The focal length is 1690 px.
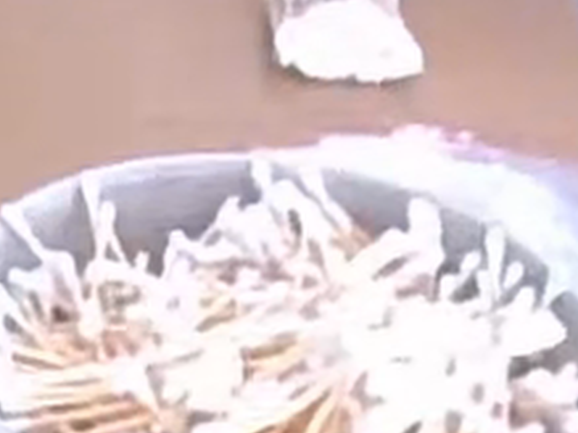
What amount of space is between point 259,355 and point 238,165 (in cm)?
9.8

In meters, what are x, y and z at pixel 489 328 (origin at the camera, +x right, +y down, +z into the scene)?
(0.056, 0.032, 0.485)

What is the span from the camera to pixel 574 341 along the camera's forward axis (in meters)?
0.49

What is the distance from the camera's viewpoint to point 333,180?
1.760 ft

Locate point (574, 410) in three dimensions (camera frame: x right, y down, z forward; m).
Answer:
(0.076, 0.053, 0.467)

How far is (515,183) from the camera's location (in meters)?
0.67

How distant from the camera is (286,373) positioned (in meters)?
0.46

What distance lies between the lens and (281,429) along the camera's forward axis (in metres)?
0.45

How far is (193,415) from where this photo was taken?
0.45 metres

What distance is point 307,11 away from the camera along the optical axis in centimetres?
75.2

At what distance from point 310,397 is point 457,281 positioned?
8.5 centimetres

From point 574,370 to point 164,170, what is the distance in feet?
0.47

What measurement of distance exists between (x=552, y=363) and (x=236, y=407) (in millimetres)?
94

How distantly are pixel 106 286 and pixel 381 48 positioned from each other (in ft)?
0.96

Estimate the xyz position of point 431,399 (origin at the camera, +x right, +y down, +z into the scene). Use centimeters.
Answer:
(3.8, 4.9, 45.7)

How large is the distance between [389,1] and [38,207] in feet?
1.00

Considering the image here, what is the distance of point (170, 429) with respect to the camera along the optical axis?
0.45 metres

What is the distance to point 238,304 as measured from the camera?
48.8 cm
